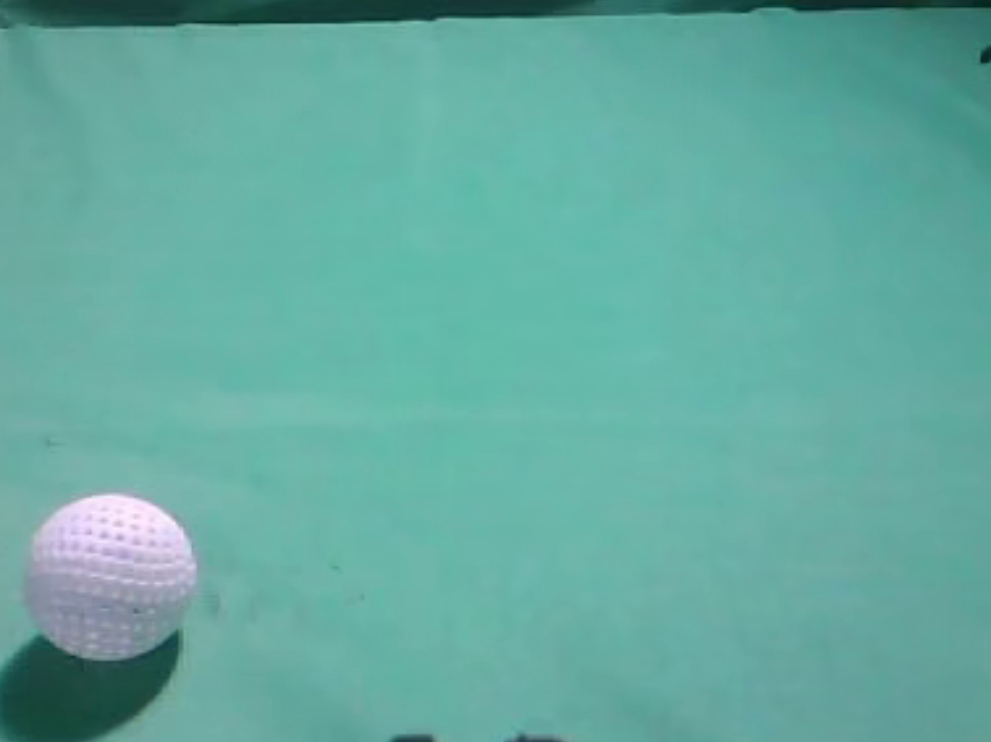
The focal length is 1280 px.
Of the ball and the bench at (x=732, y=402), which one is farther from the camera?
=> bench
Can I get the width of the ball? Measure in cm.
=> 3.8
